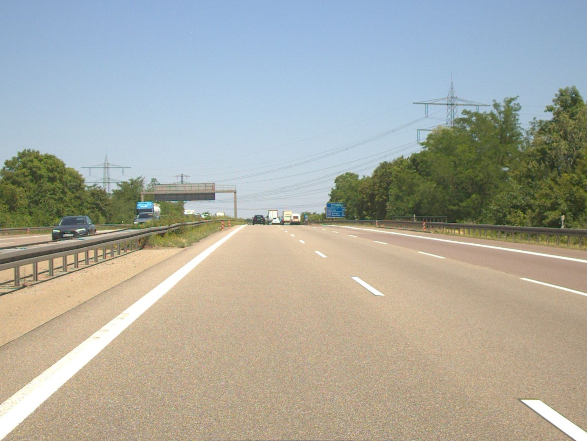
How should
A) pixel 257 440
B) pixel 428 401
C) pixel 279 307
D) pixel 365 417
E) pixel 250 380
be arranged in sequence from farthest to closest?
1. pixel 279 307
2. pixel 250 380
3. pixel 428 401
4. pixel 365 417
5. pixel 257 440

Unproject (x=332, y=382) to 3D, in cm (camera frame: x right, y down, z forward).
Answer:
(35, 142, 1113)

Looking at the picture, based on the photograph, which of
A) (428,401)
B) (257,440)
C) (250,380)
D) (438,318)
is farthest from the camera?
(438,318)

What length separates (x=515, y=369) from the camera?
39.7 ft

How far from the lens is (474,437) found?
8.45 metres

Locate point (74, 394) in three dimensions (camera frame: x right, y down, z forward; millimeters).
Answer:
(-1794, 1411, 10289)

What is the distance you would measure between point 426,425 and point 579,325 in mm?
8559

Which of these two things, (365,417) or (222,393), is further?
(222,393)

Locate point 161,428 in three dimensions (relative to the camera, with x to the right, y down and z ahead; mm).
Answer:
(-911, 1429, 8698)

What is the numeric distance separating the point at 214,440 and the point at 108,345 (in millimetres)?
5816

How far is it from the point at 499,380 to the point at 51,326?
6.78 m

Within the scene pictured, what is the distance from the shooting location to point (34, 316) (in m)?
17.7

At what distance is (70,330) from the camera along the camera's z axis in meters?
15.4

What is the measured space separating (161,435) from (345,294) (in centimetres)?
1389

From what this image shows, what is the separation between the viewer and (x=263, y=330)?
15.6 meters

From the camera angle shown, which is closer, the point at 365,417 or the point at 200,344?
the point at 365,417

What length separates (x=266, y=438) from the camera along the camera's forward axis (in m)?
8.31

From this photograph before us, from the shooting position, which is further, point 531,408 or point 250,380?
point 250,380

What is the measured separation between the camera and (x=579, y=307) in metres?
20.1

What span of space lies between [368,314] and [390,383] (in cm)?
707

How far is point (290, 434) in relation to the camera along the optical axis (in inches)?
336

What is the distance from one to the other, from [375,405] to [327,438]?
1.46 meters

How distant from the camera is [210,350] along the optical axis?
1346 cm
